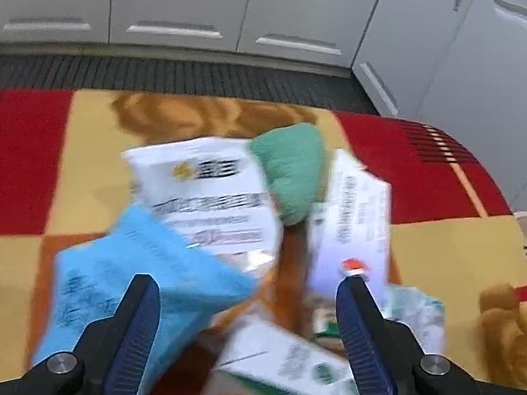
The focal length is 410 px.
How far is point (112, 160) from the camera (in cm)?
31.4
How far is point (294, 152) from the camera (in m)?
0.264
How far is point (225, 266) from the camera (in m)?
0.185
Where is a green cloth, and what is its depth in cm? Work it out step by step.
Pixel: (291, 154)
Opposite edges: (279, 128), (312, 203)
Span in pixels = sqrt((312 - 279)^2 + (203 - 128)^2) = 82 px
Physical span: about 5.5 cm
Distance = focal length * physical span / span in pixels = 410 * 5.5 / 82 = 27.5 cm
